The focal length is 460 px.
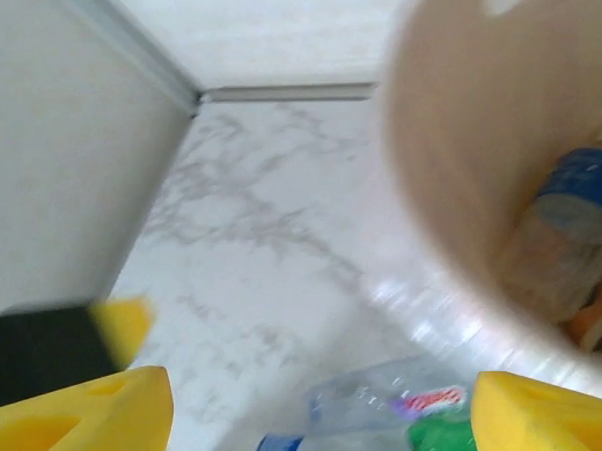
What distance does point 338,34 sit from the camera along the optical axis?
0.566 m

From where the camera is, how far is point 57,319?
203 mm

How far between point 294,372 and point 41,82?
21.20 inches

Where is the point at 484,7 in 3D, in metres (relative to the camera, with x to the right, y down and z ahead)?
(0.098, -0.117, 0.237)

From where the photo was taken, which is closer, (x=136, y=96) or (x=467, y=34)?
(x=467, y=34)

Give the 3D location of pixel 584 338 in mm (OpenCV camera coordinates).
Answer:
(205, 82, 321)

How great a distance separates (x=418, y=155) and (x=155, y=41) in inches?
25.94

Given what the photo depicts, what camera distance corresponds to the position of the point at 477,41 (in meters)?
0.244

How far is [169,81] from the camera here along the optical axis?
80.7cm

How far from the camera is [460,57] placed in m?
0.241

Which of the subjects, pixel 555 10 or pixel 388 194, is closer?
pixel 388 194

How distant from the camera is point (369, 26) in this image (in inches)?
20.93

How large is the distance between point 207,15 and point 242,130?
0.561 feet

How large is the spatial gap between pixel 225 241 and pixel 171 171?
201 millimetres

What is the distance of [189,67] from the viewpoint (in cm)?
79.6

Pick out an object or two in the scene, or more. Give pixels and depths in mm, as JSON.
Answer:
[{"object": "blue-labelled bottle", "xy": [580, 208], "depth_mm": 307}]

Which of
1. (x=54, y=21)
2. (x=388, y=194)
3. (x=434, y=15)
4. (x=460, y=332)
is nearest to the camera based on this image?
(x=460, y=332)

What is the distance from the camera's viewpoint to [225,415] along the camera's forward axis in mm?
521
